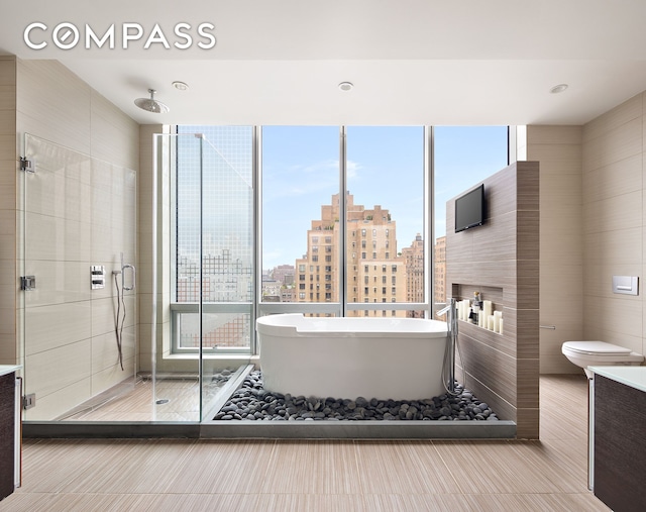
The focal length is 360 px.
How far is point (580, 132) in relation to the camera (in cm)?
387

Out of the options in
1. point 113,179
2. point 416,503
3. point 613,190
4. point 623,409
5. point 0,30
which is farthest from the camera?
point 613,190

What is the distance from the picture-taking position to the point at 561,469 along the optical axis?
2.06 meters

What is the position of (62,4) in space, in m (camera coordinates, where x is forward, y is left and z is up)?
(1.84, 1.32, 1.27)

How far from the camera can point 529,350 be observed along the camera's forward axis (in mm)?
2357

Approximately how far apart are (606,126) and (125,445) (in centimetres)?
487

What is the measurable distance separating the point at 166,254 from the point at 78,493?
1322 mm

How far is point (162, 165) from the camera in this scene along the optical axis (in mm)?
2320

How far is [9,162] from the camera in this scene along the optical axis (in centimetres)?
232

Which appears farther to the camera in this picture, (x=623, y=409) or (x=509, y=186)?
(x=509, y=186)

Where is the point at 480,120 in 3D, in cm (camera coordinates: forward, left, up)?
(364, -158, 135)

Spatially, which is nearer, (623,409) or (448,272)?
(623,409)

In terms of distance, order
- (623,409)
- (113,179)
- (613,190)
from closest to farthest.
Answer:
(623,409)
(113,179)
(613,190)

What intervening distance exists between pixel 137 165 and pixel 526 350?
152 inches

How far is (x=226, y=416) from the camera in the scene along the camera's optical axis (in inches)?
101

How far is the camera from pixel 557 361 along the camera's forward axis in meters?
3.84

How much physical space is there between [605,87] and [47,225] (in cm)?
444

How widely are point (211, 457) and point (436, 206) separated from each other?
10.8 feet

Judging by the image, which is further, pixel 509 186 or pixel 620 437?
pixel 509 186

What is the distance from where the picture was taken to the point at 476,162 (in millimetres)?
4180

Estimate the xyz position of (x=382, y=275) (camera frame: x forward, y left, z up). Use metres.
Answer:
(4.14, -0.67, -0.22)

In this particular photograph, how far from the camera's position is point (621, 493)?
52.2 inches

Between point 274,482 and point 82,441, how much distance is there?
139cm
